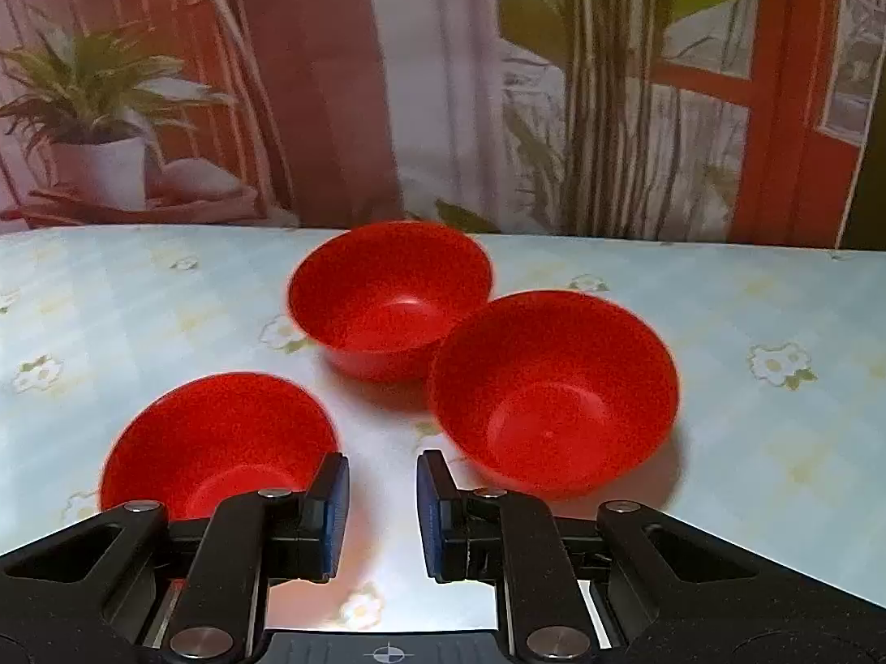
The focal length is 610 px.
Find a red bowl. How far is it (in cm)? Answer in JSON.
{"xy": [556, 391], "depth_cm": 31.9}
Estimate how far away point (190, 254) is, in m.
0.50
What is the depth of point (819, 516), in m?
0.23
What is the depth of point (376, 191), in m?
0.54
